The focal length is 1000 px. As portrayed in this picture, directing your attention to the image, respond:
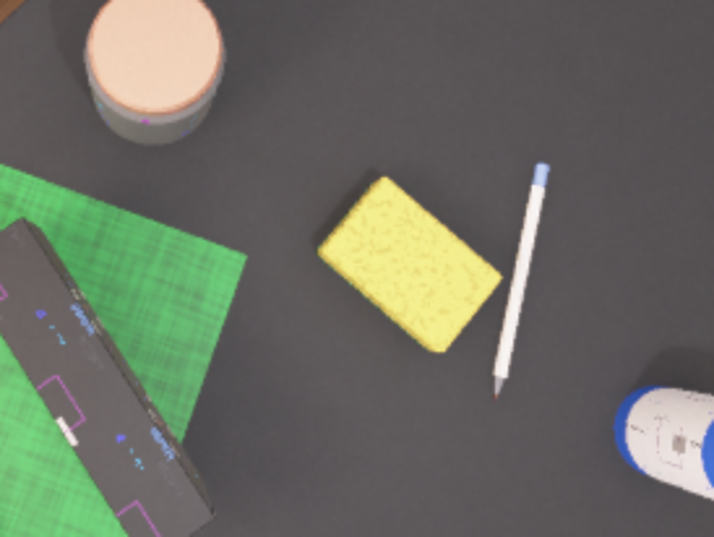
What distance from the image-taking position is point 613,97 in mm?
661

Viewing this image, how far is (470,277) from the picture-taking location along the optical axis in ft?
1.99

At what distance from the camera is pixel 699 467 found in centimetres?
56.5

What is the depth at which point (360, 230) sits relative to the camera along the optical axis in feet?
1.95

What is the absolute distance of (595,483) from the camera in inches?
25.63

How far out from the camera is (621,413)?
65.0 centimetres

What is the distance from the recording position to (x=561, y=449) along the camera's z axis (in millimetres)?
647

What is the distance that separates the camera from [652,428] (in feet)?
2.00
